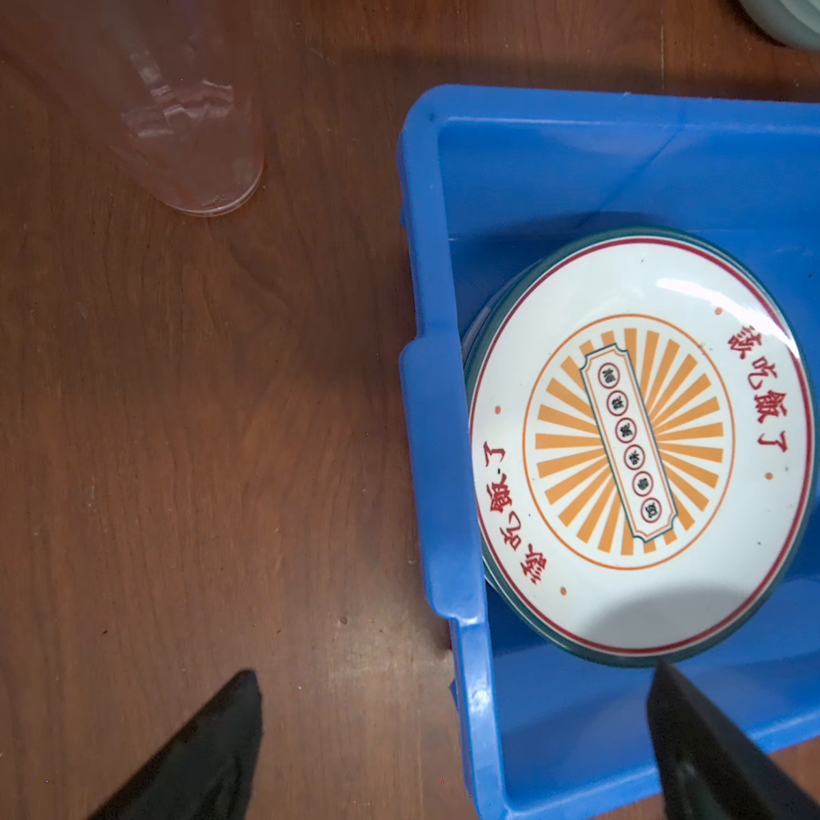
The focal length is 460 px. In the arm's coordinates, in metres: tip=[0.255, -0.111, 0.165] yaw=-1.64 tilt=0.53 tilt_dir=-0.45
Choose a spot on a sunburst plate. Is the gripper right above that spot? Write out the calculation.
Sunburst plate: pixel (637, 439)
Spot straight below the gripper: (388, 538)
Error right in the picture ≈ 0.124 m
Error up in the picture ≈ 0.049 m
Picture right, in the arm's axes = (cos(yaw), sin(yaw)) = (cos(-1.64), sin(-1.64)) = (-0.069, -0.998)
Picture up, in the arm's axes = (-sin(yaw), cos(yaw)) = (0.998, -0.069)
Move = error right · picture right + error up · picture up = 0.124 · (-0.069, -0.998) + 0.049 · (0.998, -0.069) = (0.040, -0.127) m
Target = tip + move = (0.255, -0.111) + (0.040, -0.127) = (0.295, -0.238) m
Length of the move = √(0.040² + (-0.127)²) = 0.133 m
Lined up (within 0.02 m)? 0.133 ≥ 0.02, so no
